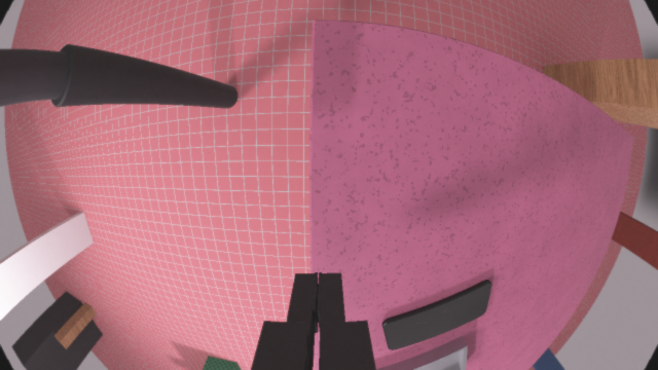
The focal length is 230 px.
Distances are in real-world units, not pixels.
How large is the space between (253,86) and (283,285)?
86.3 cm

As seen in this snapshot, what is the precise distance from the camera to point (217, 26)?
0.66 meters

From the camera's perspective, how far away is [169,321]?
1.10m

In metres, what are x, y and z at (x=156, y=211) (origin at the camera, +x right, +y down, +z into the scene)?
(-0.828, 0.126, 0.871)

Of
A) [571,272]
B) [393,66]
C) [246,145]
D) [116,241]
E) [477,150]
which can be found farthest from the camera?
[116,241]

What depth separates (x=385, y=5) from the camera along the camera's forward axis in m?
0.66

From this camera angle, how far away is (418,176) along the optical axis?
0.619 ft

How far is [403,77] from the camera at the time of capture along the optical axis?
6.51 inches

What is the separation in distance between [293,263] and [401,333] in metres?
0.77

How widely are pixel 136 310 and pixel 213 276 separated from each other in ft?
3.38

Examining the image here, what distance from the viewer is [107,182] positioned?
2.701ft

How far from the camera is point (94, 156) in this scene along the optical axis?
0.78 metres

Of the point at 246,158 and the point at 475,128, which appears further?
the point at 246,158

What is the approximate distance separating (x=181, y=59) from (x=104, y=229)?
1146 mm

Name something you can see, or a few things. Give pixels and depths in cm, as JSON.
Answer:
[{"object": "phone", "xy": [437, 317], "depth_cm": 23.1}]

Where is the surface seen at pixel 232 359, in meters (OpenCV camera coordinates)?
(-0.692, 1.255, 1.196)

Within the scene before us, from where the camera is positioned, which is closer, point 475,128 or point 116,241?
point 475,128

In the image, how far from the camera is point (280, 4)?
2.144ft
